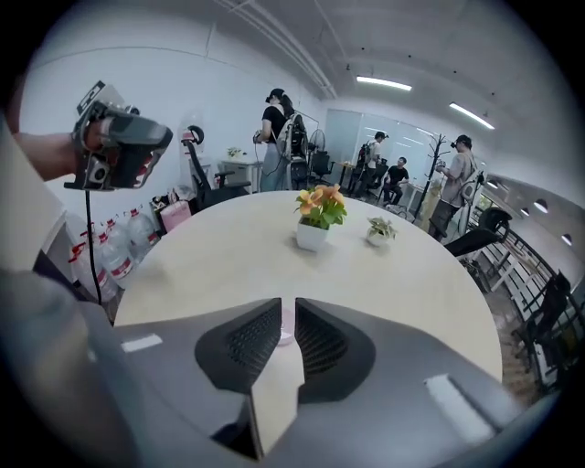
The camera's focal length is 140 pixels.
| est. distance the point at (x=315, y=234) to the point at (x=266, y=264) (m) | 0.12 |
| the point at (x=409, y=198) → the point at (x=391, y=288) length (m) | 4.45 |
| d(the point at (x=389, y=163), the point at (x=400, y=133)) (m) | 0.90 |
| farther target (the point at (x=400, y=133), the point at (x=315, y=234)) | point at (x=400, y=133) |
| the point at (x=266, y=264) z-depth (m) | 0.27 |
